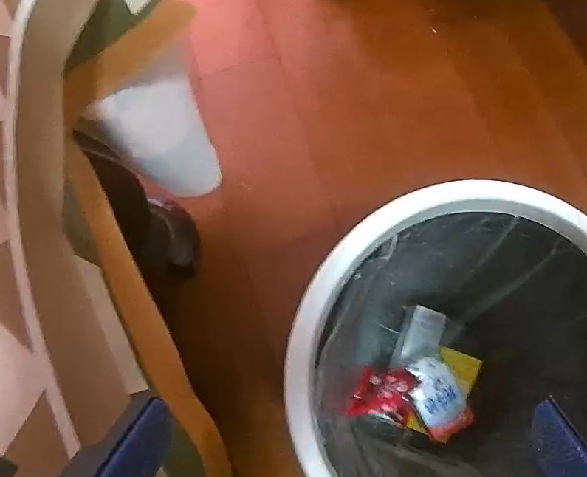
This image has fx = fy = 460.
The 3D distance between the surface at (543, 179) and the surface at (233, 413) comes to 0.493 m.
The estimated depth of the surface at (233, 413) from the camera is 0.487 m.
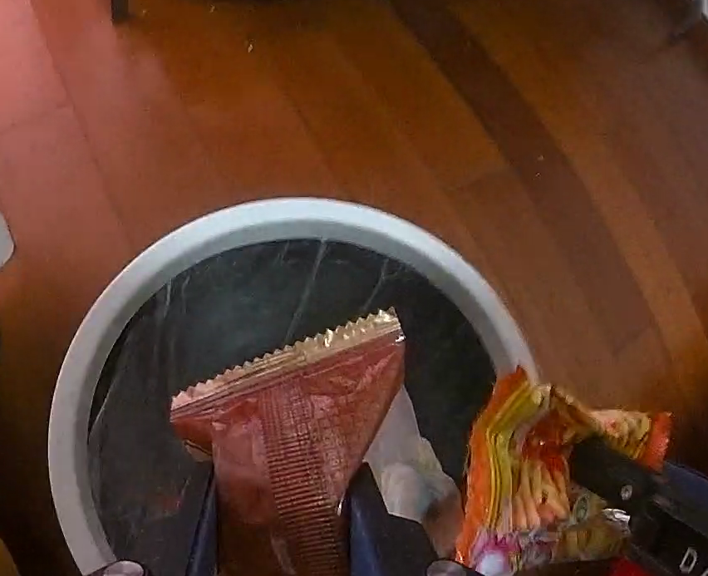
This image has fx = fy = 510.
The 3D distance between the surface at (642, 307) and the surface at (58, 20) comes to 0.919 m.
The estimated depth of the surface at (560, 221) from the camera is 0.660 m.
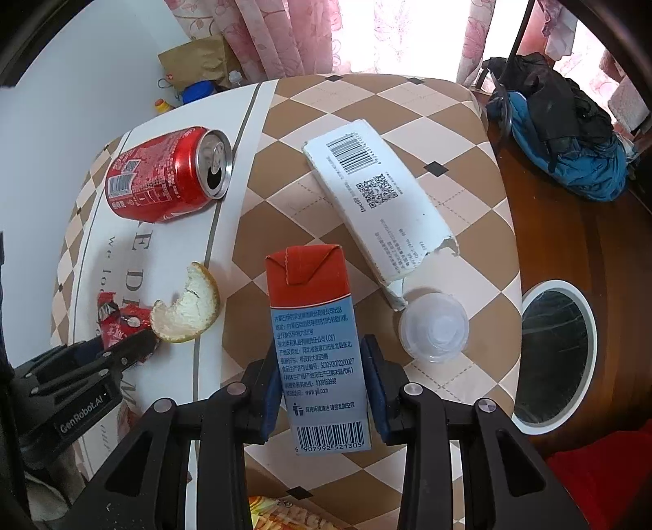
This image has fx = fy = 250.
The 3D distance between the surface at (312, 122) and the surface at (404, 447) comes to 0.245 m.
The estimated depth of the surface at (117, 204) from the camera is 0.144 m.
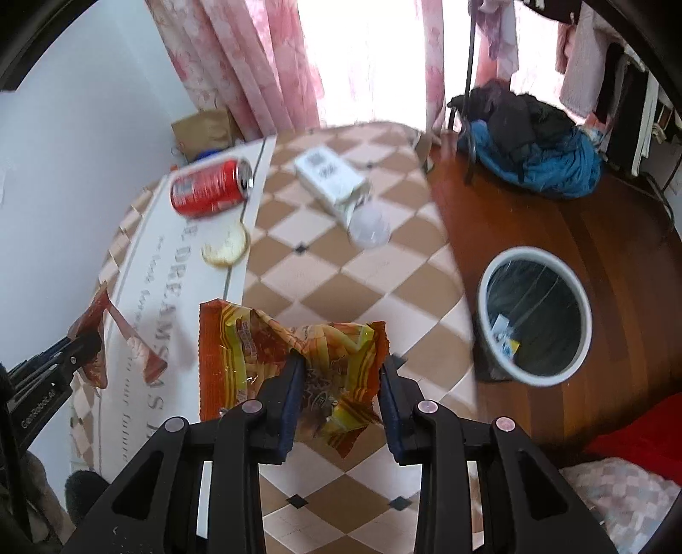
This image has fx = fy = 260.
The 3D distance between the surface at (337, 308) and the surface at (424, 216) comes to 0.129 m.
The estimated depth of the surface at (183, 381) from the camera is 0.221 m.
